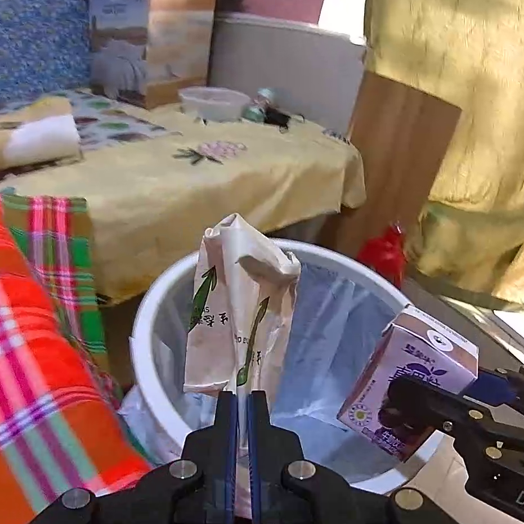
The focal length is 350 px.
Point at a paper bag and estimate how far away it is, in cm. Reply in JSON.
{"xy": [246, 280], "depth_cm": 12.4}
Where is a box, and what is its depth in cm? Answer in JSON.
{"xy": [149, 23], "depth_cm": 75.5}
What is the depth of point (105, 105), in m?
0.962
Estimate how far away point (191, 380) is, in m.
0.131
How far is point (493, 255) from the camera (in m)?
0.848
